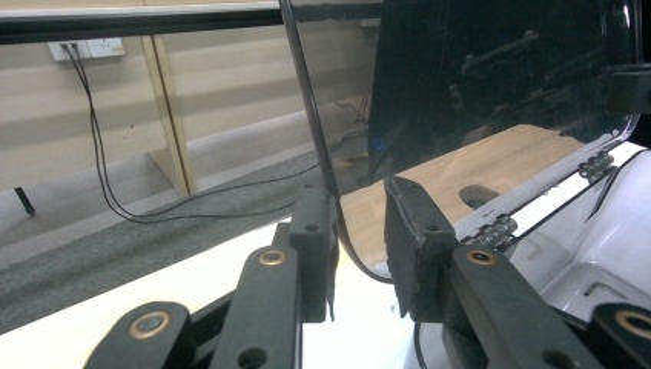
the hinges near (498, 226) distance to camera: 133 mm
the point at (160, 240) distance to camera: 1203 mm
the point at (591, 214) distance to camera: 213 mm
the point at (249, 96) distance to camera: 1344 mm
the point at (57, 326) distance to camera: 218 mm
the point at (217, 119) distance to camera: 1311 mm
